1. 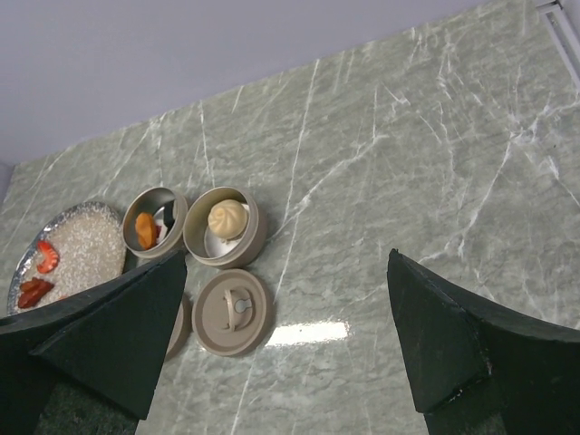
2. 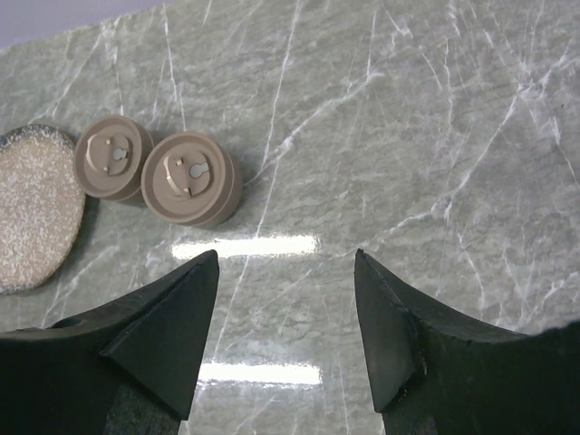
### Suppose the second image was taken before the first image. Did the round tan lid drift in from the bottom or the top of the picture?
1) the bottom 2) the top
2

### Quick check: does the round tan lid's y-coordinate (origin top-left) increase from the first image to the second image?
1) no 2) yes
1

